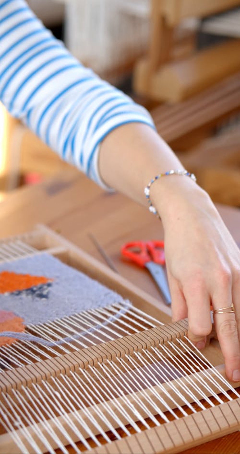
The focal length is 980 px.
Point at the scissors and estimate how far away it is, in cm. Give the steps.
Location: (150, 261)
Endpoints: (135, 241), (170, 303)
Apparent size = √((170 − 135)² + (303 − 241)²) = 71 px
Actual size ≈ 10.4 cm
Distance from the camera = focal length × actual size ÷ apparent size = 980 × 10.4 ÷ 71 = 143.5 cm
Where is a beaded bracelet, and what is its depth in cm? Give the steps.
Location: (160, 176)
Endpoints: (147, 200), (185, 170)
Apparent size = √((185 − 147)² + (200 − 170)²) = 48 px
Actual size ≈ 6.1 cm
Distance from the camera = focal length × actual size ÷ apparent size = 980 × 6.1 ÷ 48 = 124.5 cm
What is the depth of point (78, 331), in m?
1.177
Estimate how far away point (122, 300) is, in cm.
123.8
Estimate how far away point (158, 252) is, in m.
1.434
